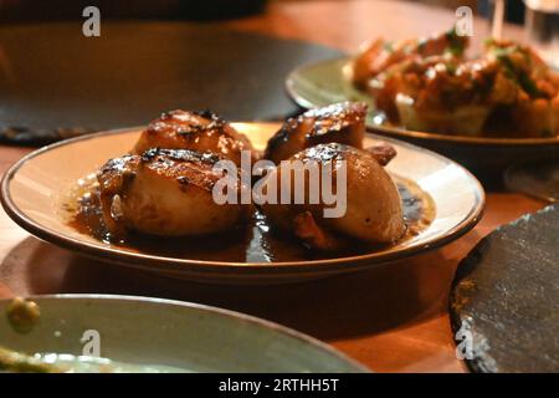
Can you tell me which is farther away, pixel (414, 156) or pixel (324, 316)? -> pixel (414, 156)
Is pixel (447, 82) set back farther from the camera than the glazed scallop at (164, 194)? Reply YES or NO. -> YES
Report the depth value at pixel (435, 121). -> 652 millimeters
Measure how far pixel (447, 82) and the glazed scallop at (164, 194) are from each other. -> 229 millimeters
